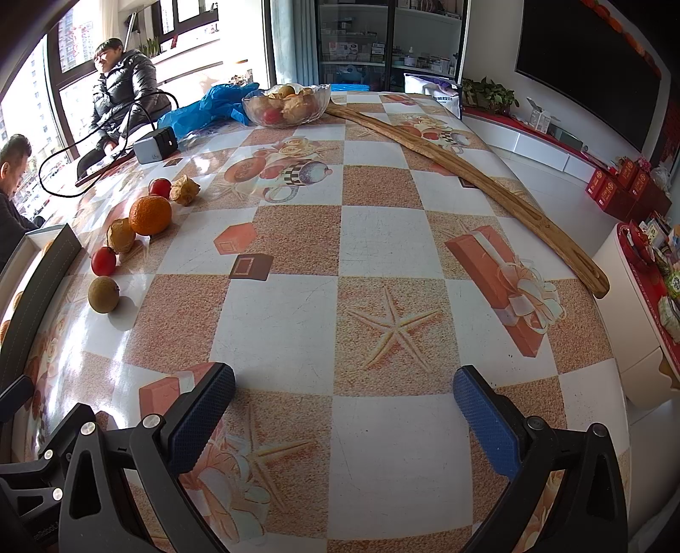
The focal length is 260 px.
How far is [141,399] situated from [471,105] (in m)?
2.171

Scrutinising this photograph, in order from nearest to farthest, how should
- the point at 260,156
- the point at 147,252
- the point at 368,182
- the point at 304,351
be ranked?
1. the point at 304,351
2. the point at 147,252
3. the point at 368,182
4. the point at 260,156

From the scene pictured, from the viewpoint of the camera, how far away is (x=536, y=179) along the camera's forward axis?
1434 millimetres

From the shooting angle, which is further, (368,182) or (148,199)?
(368,182)

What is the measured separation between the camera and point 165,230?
0.174 meters

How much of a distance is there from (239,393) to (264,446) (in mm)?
27

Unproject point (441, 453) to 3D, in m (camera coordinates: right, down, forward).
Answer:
(0.041, 0.068, 0.089)

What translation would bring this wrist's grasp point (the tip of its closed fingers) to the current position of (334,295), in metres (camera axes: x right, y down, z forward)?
(-0.006, -0.034, 0.008)

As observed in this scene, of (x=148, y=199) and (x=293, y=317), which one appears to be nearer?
(x=293, y=317)

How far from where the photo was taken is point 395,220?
176mm

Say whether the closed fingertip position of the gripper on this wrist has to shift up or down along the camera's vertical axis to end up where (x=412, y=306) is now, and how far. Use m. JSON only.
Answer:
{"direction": "up", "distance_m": 0.028}

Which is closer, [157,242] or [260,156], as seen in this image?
[157,242]

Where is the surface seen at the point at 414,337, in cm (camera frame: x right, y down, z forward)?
(3.4, 2.2, 12.2)

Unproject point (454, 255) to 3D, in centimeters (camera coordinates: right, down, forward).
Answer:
(7.1, -2.3, 15.6)

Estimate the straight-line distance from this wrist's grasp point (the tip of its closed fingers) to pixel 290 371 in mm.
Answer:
30

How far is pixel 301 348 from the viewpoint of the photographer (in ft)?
0.391

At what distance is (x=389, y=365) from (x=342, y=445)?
41mm

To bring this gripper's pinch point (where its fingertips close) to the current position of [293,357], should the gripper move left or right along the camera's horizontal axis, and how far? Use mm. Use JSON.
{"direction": "left", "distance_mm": 24}

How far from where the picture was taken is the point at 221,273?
146 millimetres

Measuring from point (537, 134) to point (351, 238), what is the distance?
7.503 ft

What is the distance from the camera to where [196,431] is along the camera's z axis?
0.069 meters

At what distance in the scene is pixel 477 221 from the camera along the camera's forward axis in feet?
0.587

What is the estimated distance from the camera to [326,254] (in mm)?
155

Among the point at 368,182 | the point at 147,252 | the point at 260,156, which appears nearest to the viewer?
the point at 147,252

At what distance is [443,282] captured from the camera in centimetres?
14.3

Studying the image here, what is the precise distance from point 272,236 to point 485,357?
0.144m

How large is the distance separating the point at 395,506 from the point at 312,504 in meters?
0.032
